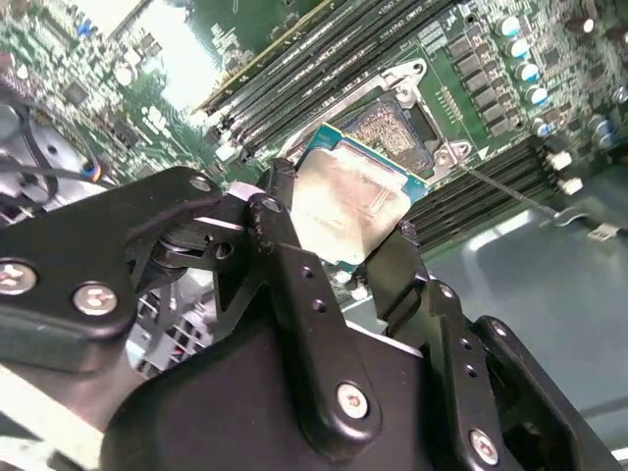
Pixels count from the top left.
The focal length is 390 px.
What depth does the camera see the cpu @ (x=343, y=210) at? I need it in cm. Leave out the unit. 14.3
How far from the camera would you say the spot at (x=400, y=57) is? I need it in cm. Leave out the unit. 20.2
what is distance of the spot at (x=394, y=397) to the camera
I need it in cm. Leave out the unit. 7.6
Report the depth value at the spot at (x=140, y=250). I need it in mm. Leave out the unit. 83
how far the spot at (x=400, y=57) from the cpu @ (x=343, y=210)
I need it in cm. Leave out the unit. 10.8
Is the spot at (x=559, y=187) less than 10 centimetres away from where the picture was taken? No
